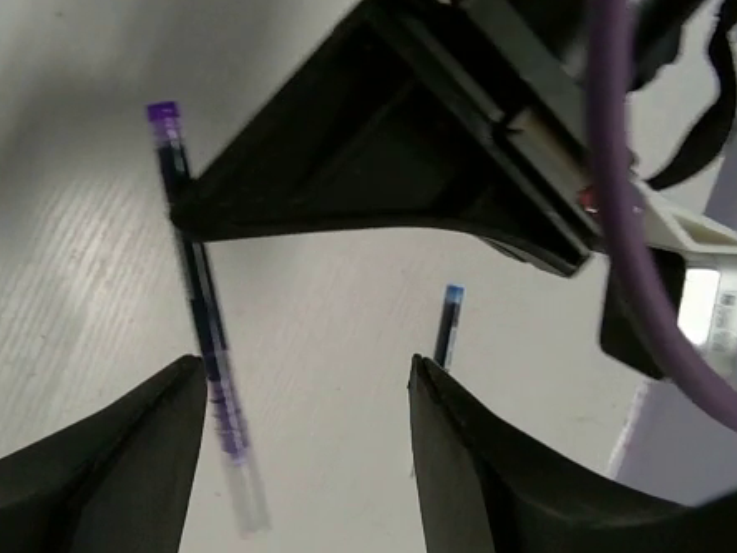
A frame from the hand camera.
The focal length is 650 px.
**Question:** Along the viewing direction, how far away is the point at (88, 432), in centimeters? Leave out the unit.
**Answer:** 9.4

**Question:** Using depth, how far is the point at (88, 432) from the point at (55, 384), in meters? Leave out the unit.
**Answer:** 0.246

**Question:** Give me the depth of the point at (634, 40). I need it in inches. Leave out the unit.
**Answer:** 7.6

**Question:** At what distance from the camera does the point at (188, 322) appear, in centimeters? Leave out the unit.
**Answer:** 34.9

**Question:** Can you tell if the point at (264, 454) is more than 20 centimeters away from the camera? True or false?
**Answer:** True

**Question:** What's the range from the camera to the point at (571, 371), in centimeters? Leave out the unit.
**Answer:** 56.0

